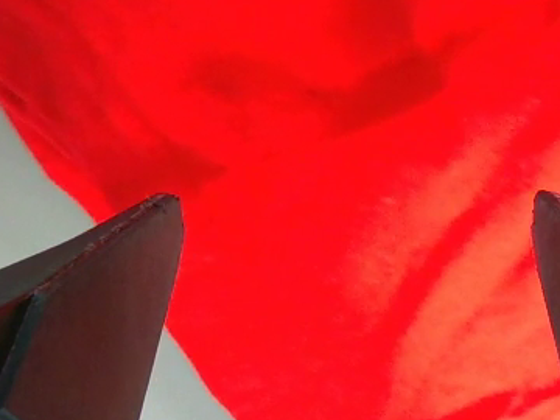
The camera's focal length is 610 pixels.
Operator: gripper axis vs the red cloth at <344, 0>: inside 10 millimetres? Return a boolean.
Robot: false
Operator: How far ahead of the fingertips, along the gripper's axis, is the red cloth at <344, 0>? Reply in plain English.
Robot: The along-axis distance from the fingertips to the red cloth at <344, 0> works out to 0.046 metres.
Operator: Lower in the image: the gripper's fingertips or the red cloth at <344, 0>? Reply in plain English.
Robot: The gripper's fingertips are lower in the image.
